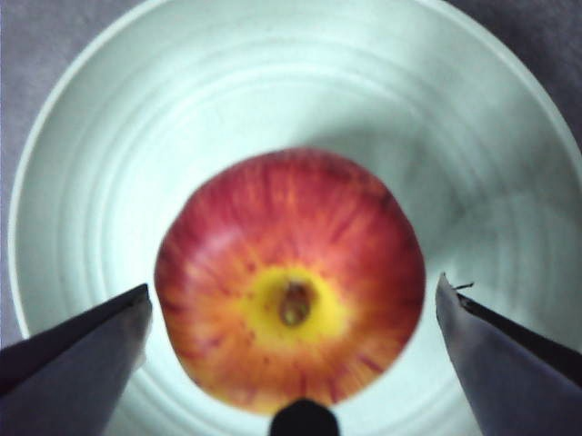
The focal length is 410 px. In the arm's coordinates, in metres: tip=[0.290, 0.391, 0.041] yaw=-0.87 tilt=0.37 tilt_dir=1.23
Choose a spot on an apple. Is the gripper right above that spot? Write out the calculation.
Apple: at (288, 300)
Spot straight below the gripper: (297, 295)
Gap right in the image ≈ 0.005 m (measured in the arm's xy plane; from this camera angle, the point appears left of the landing spot)
Gap up in the image ≈ 0.009 m
Image right, in the arm's axes = (cos(yaw), sin(yaw)) = (cos(-0.87), sin(-0.87)) = (0.645, -0.764)
Image up, in the arm's axes = (-sin(yaw), cos(yaw)) = (0.764, 0.645)
Move = gap right × image right + gap up × image up = 0.005 × (0.645, -0.764) + 0.009 × (0.764, 0.645) = (0.010, 0.002) m
Goal = tip + move = (0.290, 0.391) + (0.010, 0.002) = (0.300, 0.393) m
Length of the move = √(0.010² + 0.002²) = 0.010 m
Lined up (within 0.02 m)? 0.010 < 0.02, so yes
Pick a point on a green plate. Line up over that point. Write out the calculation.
Green plate: at (110, 135)
Spot straight below the gripper: (297, 295)
Gap right in the image ≈ -0.072 m
Gap up in the image ≈ 0.054 m
Image right, in the arm's axes = (cos(yaw), sin(yaw)) = (cos(-0.87), sin(-0.87)) = (0.645, -0.764)
Image up, in the arm's axes = (-sin(yaw), cos(yaw)) = (0.764, 0.645)
Move = gap right × image right + gap up × image up = -0.072 × (0.645, -0.764) + 0.054 × (0.764, 0.645) = (-0.005, 0.090) m
Goal = tip + move = (0.290, 0.391) + (-0.005, 0.090) = (0.285, 0.481) m
Length of the move = √((-0.005)² + 0.090²) = 0.090 m
Lined up to begin with (within 0.02 m)? 0.090 ≥ 0.02, so no
